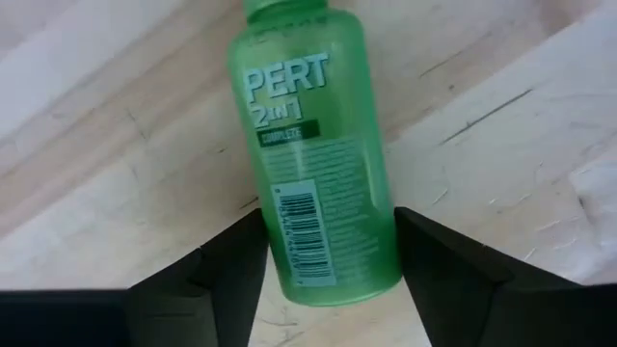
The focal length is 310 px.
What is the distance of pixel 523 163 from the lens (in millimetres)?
105

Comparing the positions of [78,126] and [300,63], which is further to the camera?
[78,126]

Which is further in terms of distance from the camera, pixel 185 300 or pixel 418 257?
pixel 418 257

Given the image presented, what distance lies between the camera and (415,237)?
0.09 meters

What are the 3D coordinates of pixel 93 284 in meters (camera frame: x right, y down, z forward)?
(-0.074, 0.039, 0.108)

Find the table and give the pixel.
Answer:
[501, 145]

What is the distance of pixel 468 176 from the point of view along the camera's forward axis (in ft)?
0.35

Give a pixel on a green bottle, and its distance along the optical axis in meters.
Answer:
[313, 183], 0.076 meters

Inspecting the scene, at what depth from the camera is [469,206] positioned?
10.8cm

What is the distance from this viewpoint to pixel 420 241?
3.60 inches

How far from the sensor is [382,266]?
86 millimetres

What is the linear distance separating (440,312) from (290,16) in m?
0.08

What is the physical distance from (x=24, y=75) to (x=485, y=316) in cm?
13.9

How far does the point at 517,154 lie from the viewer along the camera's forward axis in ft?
0.34

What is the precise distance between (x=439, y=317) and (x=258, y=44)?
8.5cm

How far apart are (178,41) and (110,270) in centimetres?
8.0

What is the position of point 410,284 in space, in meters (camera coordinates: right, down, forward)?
(0.034, 0.037, 0.101)

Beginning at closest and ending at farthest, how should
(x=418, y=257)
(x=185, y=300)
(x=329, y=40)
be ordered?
(x=185, y=300) → (x=329, y=40) → (x=418, y=257)

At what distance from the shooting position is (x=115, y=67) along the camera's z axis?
0.09 meters
